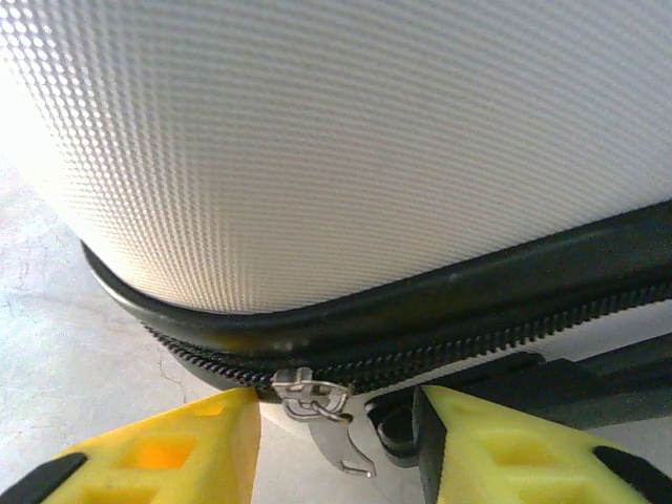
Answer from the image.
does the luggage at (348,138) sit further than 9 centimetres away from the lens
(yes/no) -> no
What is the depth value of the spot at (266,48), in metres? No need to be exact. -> Estimated at 0.05 metres.
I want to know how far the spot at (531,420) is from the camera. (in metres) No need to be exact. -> Close to 0.07 metres.
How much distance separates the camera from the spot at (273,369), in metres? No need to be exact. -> Depth: 0.08 metres.
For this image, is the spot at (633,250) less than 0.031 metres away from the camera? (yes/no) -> no
